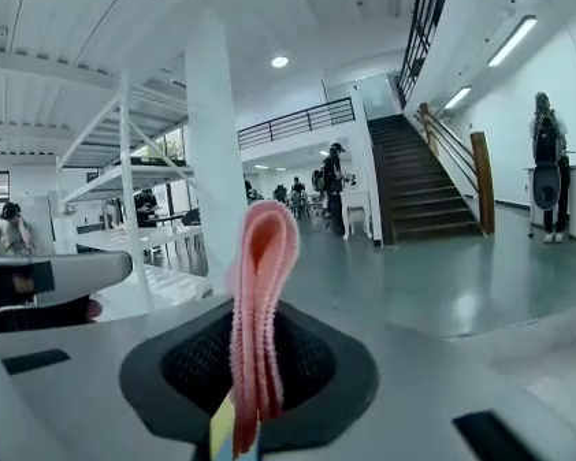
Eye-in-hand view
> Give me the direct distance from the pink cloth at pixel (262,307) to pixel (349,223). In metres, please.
3.53
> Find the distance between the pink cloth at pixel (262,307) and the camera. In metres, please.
0.09
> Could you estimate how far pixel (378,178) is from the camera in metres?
2.65
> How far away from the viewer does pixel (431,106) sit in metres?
3.55
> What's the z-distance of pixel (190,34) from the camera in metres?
1.03
